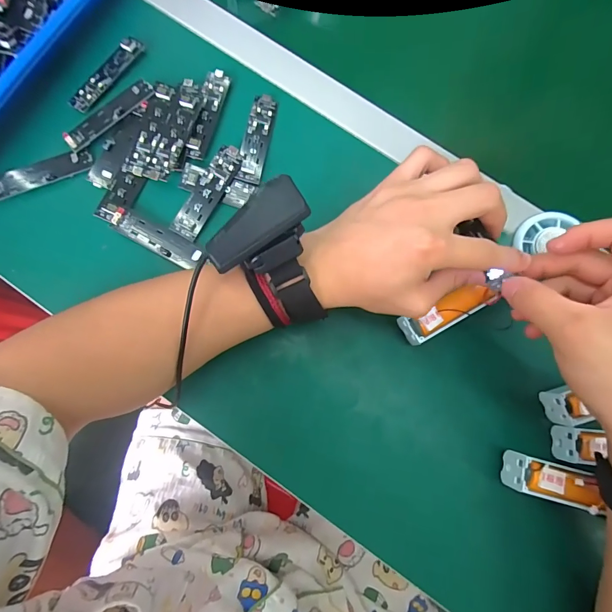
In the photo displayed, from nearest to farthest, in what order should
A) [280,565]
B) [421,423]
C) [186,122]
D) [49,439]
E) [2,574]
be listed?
1. [2,574]
2. [49,439]
3. [421,423]
4. [186,122]
5. [280,565]

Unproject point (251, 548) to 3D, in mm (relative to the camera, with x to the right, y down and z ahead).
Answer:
(-60, 266, 408)

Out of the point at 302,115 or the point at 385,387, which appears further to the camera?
the point at 302,115

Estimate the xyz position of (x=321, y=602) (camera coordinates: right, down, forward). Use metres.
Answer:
(0.017, 0.318, 0.398)

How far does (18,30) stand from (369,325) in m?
0.415

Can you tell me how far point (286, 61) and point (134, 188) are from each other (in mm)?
196

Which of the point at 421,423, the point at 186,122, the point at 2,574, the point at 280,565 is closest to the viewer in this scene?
the point at 2,574

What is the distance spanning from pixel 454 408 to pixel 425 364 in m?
0.043

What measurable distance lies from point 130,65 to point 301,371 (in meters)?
0.339

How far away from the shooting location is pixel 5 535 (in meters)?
0.183

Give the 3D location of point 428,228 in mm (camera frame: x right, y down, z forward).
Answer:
(75, -47, 227)

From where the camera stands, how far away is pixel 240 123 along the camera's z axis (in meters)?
0.353

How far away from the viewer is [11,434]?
204 mm

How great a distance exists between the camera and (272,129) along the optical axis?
36.0cm

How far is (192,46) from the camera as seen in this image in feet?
1.226

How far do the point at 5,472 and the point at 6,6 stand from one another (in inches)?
15.52

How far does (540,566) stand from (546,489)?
0.064 m

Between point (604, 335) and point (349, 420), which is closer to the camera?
point (604, 335)

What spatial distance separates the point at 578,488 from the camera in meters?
0.265

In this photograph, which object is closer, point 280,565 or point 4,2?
point 4,2

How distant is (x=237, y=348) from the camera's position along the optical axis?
29.9cm

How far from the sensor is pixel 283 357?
313 mm

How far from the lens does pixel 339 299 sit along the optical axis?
0.267 m
